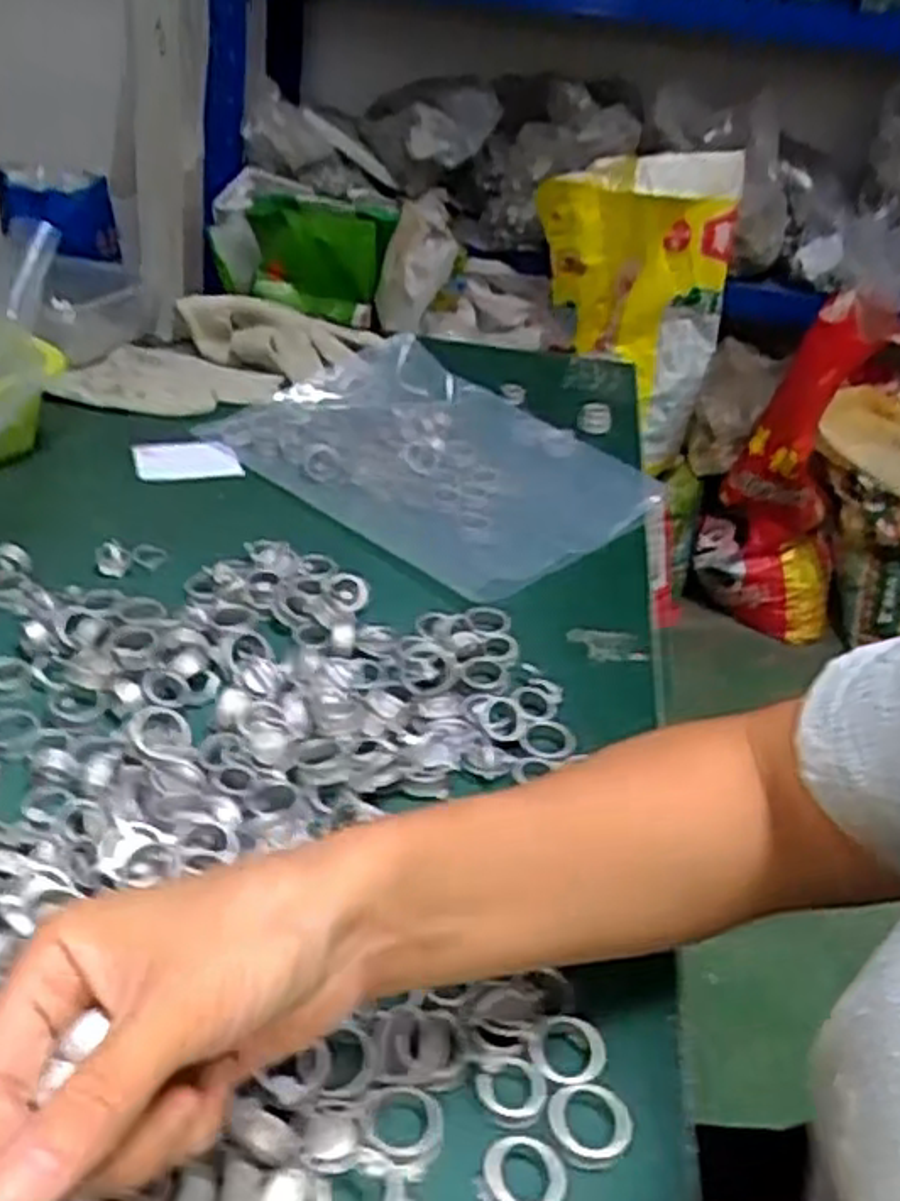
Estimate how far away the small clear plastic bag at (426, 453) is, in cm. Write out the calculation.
Endpoints: (198, 429), (655, 500)
Physical size ≈ 35.1 cm
Size in the image = √((655 − 198)² + (500 − 429)²) = 462 px
Focal length ≈ 1020 px
Depth = focal length × physical size ÷ size in the image = 1020 × 35.1 ÷ 462 = 77.5 cm
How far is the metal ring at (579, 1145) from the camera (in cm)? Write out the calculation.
Endpoints: (547, 1123), (634, 1123)
Physical size ≈ 3.1 cm
Size in the image = 634 − 547 = 87 px
Depth = focal length × physical size ÷ size in the image = 1020 × 3.1 ÷ 87 = 36.3 cm
